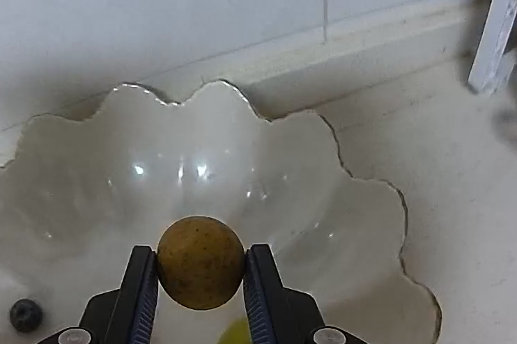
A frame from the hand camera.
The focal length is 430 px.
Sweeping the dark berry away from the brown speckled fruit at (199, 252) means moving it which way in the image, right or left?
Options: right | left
left
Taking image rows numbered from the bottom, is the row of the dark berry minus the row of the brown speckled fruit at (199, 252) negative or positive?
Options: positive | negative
negative
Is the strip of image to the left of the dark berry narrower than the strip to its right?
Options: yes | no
yes
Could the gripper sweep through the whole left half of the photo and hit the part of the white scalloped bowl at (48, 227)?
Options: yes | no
yes
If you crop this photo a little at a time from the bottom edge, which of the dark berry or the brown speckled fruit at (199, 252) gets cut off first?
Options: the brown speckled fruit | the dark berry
the dark berry
